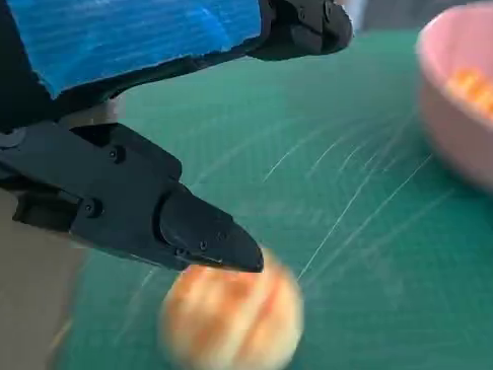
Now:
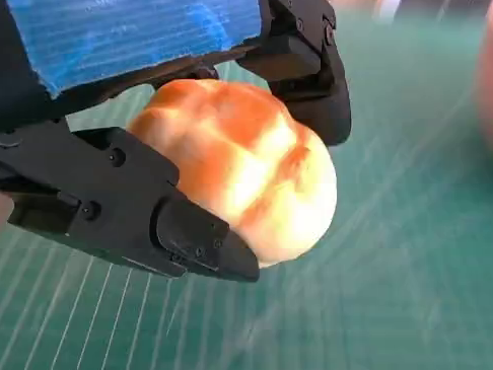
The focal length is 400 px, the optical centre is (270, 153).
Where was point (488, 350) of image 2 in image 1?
[433, 305]
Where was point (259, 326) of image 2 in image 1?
hidden
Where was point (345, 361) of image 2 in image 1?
[334, 327]
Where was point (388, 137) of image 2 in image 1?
[354, 149]
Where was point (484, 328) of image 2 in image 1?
[430, 290]
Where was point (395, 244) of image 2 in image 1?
[364, 238]
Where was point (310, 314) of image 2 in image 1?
[308, 298]
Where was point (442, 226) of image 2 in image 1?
[399, 218]
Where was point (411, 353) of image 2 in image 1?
[379, 315]
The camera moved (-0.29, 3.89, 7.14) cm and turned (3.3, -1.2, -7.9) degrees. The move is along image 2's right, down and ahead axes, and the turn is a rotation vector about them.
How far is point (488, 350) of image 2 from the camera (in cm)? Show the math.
Match in image 1: (433, 305)
Lens distortion: small
Corrected for the turn = (433, 305) rotated by (-3.3, 1.2, 7.9) degrees = (422, 356)
Parallax in x = 422 − 488 = -66 px
Pixels from centre = 422 − 270 = 152 px
Depth = (focal length × move right − pixels from centre × move ahead) ÷ parallax = (400 × (-0.29) − 152 × 7.14) ÷ (-66) = (-116 − 1085.28) ÷ (-66) = -1201.28 ÷ (-66) = 18.2 cm
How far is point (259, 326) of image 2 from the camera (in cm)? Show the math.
Match in image 1: hidden, so can't triangulate
Depth by eye ≈ 17.5 cm
